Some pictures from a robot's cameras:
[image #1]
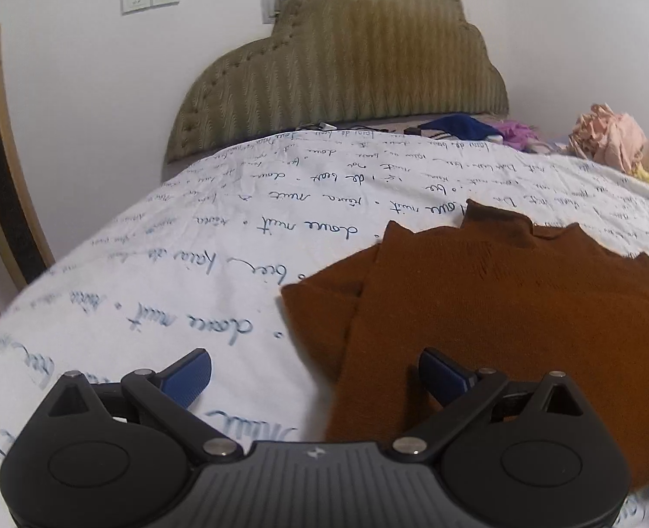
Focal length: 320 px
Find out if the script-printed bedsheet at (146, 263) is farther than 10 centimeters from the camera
yep
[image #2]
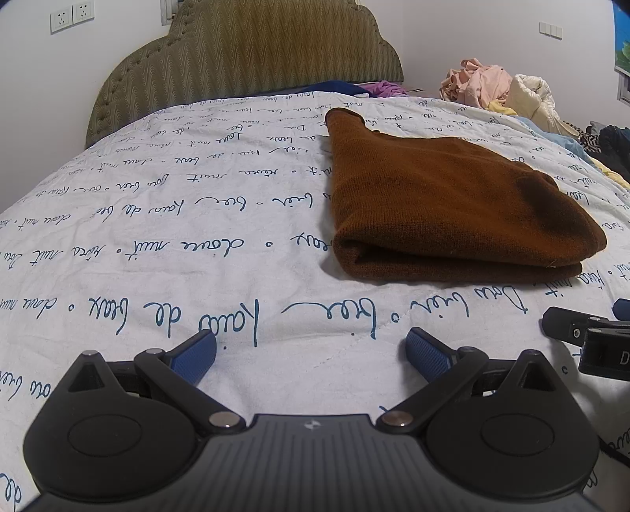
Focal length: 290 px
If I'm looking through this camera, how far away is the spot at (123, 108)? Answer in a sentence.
Looking through the camera, the spot at (123, 108) is about 77.9 centimeters away.
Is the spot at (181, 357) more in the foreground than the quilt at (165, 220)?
yep
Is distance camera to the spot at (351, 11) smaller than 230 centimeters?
yep
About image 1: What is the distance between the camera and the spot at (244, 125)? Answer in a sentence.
From the lens, the spot at (244, 125) is about 89.1 centimeters away.
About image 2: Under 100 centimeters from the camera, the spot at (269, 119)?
yep
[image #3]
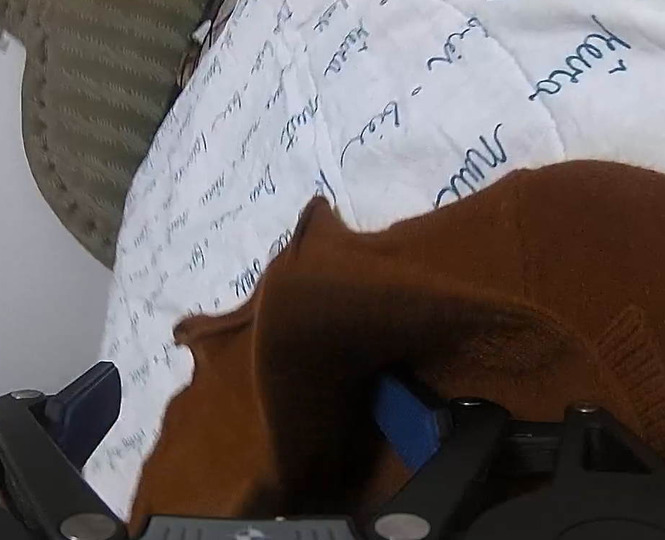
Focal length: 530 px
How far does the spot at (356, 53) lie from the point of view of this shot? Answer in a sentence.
From the lens, the spot at (356, 53) is about 28.0 centimeters away.
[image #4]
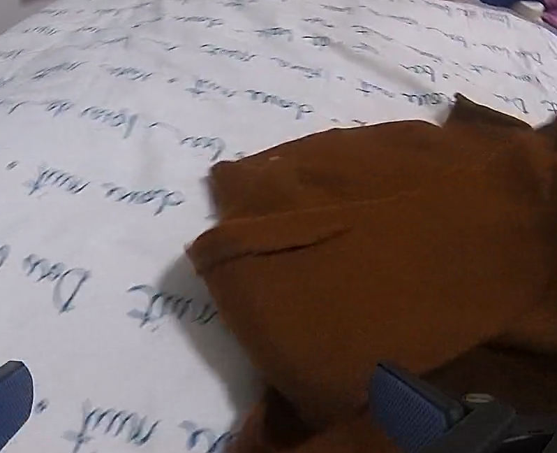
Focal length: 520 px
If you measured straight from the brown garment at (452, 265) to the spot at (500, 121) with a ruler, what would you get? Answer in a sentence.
The estimated distance from the spot at (500, 121) to the brown garment at (452, 265) is 20.5 centimeters.
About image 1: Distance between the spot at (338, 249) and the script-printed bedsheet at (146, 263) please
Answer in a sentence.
The script-printed bedsheet at (146, 263) lies at a distance from the spot at (338, 249) of about 16.7 centimeters.
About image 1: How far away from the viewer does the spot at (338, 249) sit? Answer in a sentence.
Relative to the camera, the spot at (338, 249) sits at a depth of 27.7 centimeters.
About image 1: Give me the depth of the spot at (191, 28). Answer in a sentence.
From the lens, the spot at (191, 28) is about 69.1 centimeters away.
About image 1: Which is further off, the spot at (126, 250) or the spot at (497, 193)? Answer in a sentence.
Measured from the camera, the farther of the spot at (126, 250) and the spot at (497, 193) is the spot at (497, 193).
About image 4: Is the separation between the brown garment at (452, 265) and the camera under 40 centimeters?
yep
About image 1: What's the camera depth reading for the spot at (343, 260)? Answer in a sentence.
The z-distance from the camera to the spot at (343, 260) is 25.9 centimeters.
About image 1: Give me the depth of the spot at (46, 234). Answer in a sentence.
The z-distance from the camera to the spot at (46, 234) is 66.3 centimeters.
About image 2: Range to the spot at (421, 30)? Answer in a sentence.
The z-distance from the camera to the spot at (421, 30) is 161.0 centimeters.
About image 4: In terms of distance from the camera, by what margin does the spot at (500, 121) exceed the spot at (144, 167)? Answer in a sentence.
Seen from the camera, the spot at (500, 121) lies further off than the spot at (144, 167) by about 8.3 centimeters.
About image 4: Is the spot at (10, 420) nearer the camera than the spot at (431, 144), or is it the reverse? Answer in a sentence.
Of the spot at (431, 144) and the spot at (10, 420), the one nearer the lens is the spot at (10, 420).
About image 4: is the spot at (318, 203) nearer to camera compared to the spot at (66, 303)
nope
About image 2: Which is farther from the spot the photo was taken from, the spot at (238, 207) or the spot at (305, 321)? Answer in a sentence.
Ranking the spot at (238, 207) and the spot at (305, 321) by depth, the farther comes out as the spot at (238, 207).
